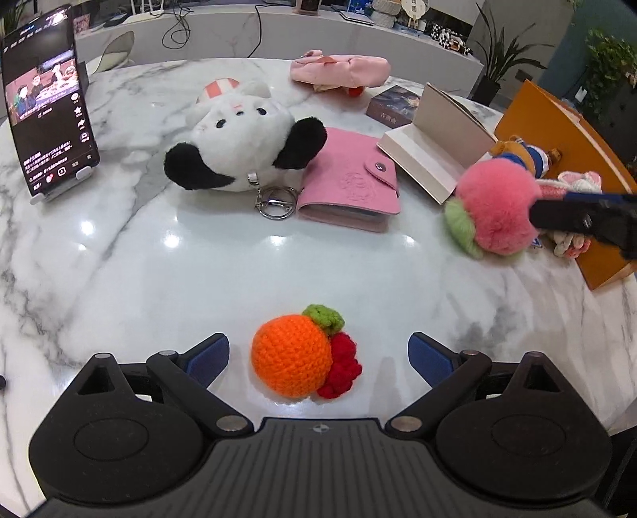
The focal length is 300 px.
Prompt: The pink wallet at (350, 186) is the goal; which way does the crochet orange at (290, 348) move relative to the camera: farther or closer?
Response: farther

Prompt: Relative to the pink wallet at (350, 186), how far left/right, up/down and forward/back is the pink pouch at (315, 69), using the camera's directions?
Response: 2.9 cm left / 16.9 cm up / 7.4 cm forward

Prompt: Judging by the image, which way, down or up, should the pink wallet go to reach the crochet orange at (290, 348)?
Response: down

Prompt: Is the crochet orange at (290, 348) less wide than 6.2 cm? Answer yes or no.
Response: yes

